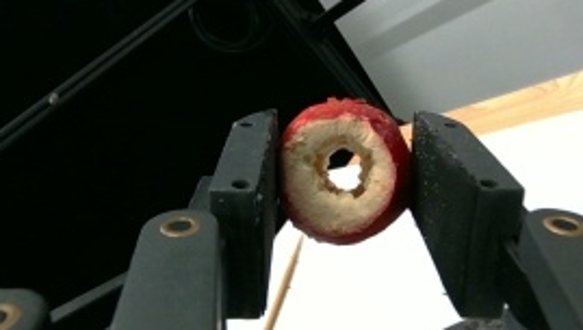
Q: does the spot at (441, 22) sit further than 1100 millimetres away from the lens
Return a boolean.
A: True
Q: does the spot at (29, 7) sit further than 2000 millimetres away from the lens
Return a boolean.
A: False
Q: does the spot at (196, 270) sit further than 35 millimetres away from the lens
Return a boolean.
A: True
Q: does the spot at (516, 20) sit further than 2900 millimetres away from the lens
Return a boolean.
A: False
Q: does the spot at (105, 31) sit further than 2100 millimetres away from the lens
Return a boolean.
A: False
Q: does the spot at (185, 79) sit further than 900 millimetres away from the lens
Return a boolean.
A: True
